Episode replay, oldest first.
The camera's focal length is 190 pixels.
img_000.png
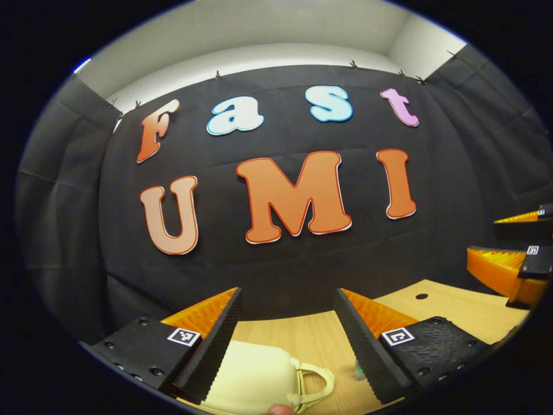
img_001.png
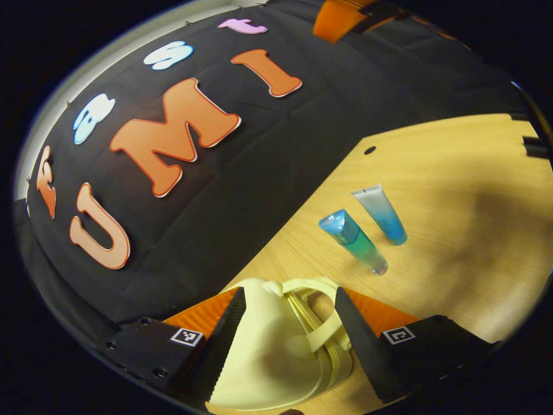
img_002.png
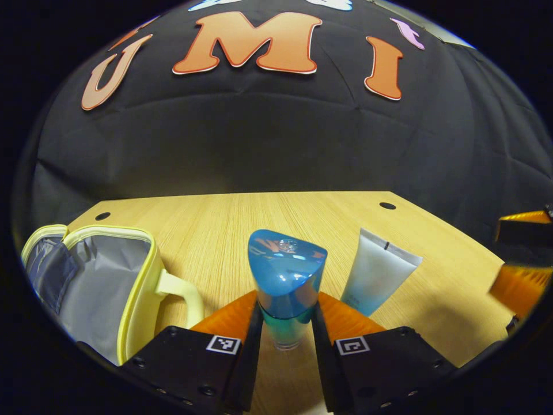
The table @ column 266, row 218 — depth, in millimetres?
416mm
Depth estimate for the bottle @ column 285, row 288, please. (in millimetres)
78mm
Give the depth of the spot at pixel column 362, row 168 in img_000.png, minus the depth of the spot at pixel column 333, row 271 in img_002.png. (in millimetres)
407mm
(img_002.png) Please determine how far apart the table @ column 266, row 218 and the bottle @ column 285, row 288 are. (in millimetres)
339mm
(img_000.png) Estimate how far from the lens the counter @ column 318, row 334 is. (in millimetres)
500mm
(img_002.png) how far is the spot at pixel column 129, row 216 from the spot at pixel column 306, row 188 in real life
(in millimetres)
548mm
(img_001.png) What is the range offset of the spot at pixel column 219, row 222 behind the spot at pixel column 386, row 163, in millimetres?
141mm
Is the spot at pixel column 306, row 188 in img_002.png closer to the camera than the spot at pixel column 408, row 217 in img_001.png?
no
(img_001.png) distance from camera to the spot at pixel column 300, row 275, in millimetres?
424mm
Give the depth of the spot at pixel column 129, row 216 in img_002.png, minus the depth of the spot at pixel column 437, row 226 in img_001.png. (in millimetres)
153mm
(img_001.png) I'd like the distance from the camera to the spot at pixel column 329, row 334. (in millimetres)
165mm
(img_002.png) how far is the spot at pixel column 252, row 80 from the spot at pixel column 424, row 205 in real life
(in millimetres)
1014mm
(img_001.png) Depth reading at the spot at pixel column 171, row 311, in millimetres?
597mm
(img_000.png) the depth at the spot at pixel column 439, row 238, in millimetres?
642mm
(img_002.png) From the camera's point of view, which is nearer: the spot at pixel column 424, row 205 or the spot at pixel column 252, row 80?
the spot at pixel column 252, row 80
